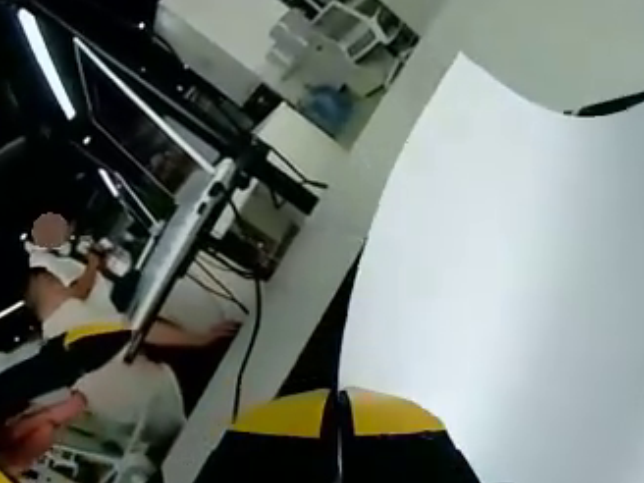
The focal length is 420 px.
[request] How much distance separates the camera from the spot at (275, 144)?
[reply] 6.1 feet.
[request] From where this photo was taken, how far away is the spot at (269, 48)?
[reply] 13.2 feet.
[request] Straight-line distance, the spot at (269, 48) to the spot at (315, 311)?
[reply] 14.0 feet.
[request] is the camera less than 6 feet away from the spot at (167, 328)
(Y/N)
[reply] Y.
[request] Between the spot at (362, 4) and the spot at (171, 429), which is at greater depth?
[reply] The spot at (362, 4).
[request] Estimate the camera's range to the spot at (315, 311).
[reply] 1.2 feet.
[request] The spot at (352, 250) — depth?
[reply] 1.3 feet.
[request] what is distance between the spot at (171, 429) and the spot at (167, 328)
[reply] 1.2 feet.
